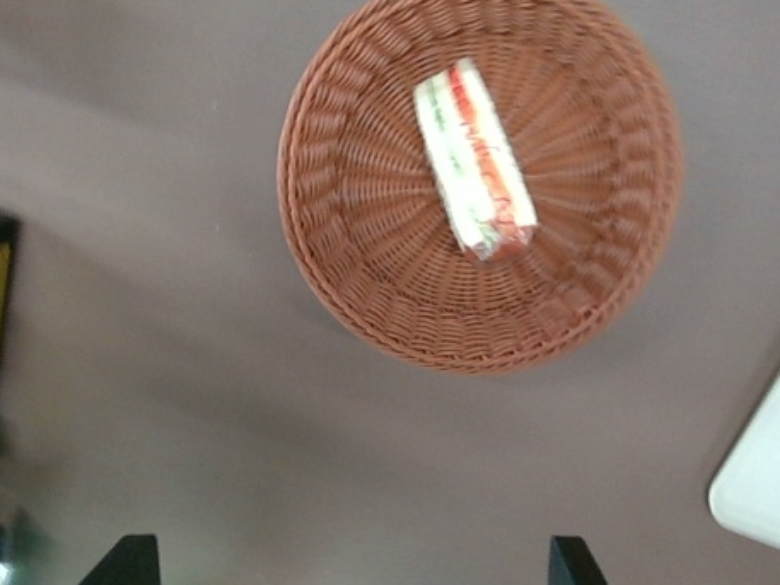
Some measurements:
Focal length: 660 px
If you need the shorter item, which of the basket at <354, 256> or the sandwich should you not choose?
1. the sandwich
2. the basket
2.
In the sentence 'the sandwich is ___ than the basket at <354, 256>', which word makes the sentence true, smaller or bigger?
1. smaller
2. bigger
1.
